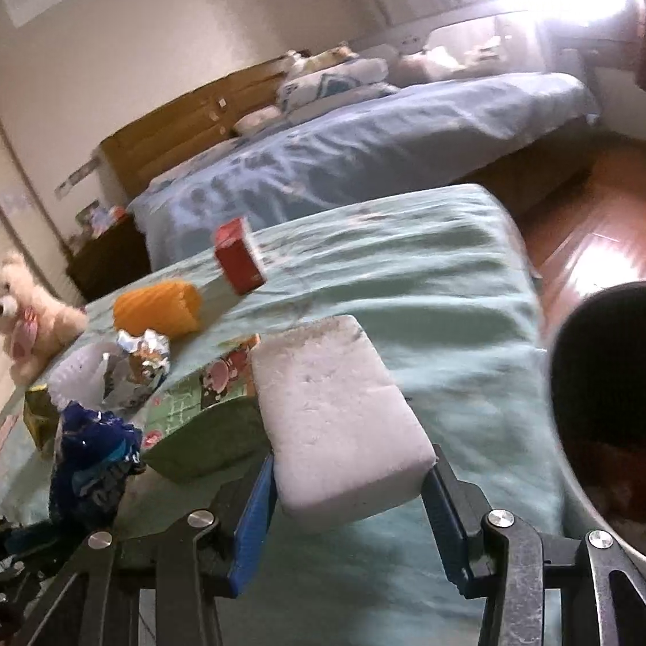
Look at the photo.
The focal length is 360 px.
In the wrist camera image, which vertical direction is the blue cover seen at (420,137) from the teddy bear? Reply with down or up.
up
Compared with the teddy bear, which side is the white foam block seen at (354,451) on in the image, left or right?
right
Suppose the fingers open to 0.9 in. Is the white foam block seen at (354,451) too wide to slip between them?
yes
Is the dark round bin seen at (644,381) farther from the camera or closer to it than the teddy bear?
closer
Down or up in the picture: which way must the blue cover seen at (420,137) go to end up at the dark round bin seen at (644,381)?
down
